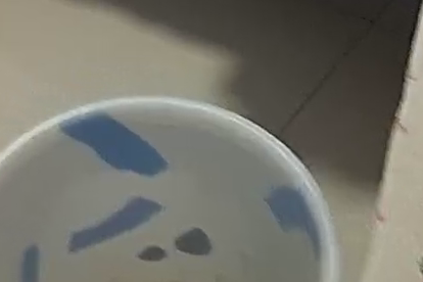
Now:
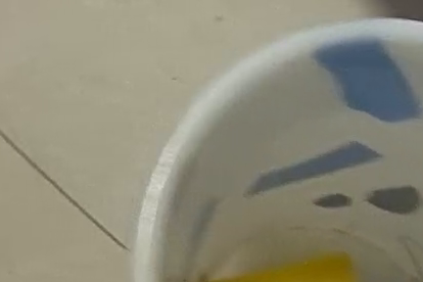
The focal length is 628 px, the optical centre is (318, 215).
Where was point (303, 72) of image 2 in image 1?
[57, 143]
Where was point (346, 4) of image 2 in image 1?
[209, 109]
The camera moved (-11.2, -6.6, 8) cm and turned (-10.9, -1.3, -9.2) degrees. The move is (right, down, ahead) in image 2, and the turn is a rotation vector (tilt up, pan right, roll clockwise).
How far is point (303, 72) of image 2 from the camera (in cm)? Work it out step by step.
Same point in image 1: (57, 143)
Lens distortion: too large to triangulate
Estimated depth ≈ 22.0 cm
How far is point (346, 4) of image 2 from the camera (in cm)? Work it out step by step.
Same point in image 1: (209, 109)
Lens distortion: too large to triangulate
Estimated depth ≈ 62.7 cm
